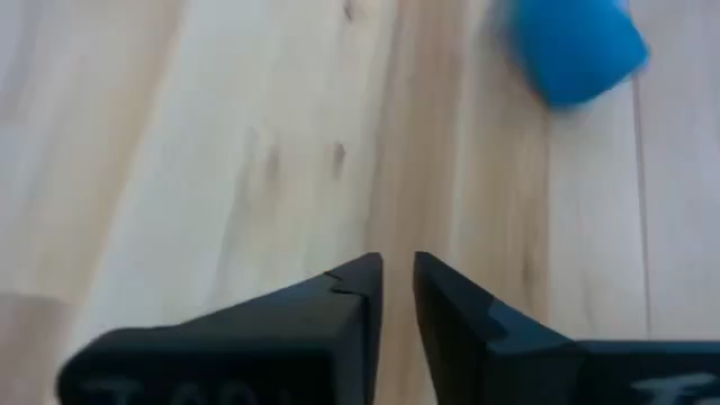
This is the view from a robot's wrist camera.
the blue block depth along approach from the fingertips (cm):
7
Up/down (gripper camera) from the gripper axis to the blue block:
up
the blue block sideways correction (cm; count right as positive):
8
